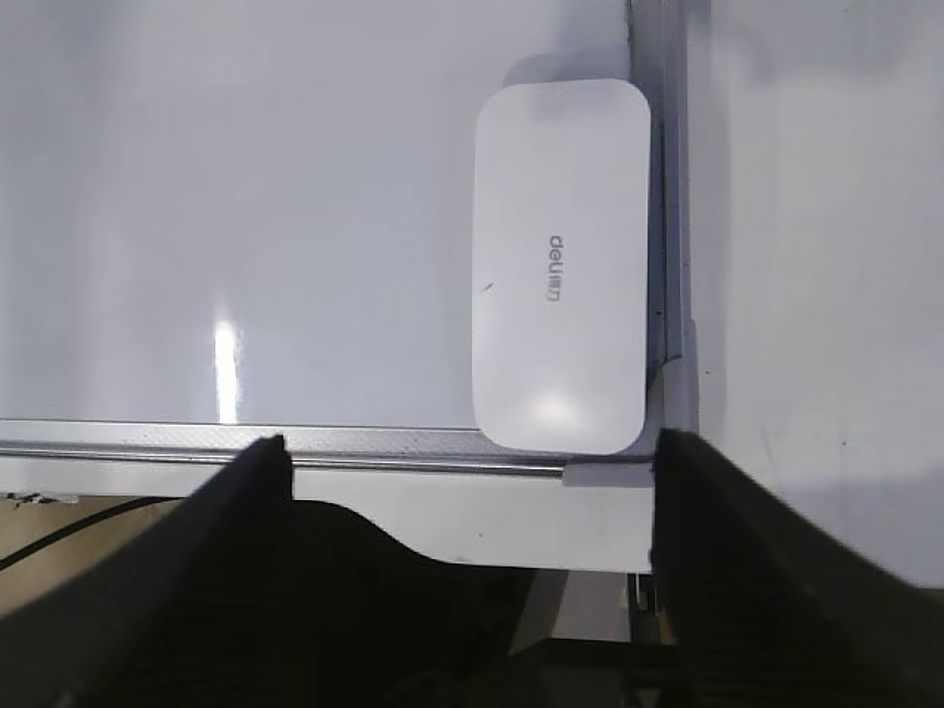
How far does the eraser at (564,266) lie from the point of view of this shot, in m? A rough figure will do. 0.28 m
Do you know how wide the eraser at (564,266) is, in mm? 68 mm
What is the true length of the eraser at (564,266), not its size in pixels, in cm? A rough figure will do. 15 cm
